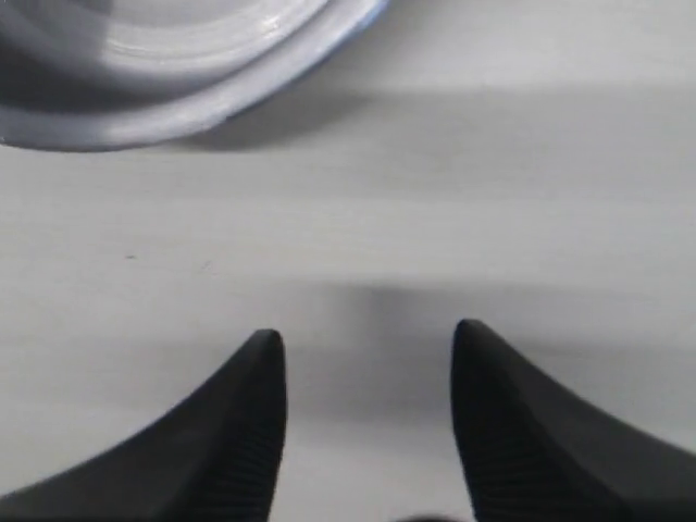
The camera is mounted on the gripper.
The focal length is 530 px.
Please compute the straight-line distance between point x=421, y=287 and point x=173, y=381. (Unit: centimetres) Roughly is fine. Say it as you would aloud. nine centimetres
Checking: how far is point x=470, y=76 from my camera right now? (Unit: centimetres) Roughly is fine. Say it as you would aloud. fourteen centimetres
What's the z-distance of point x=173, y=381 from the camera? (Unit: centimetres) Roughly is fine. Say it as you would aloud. seventeen centimetres
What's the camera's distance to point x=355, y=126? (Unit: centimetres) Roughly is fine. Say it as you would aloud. fifteen centimetres
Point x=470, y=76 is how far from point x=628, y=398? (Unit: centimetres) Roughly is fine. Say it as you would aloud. ten centimetres
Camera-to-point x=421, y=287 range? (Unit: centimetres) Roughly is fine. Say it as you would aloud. fifteen centimetres
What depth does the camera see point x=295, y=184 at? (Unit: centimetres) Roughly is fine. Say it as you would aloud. fifteen centimetres
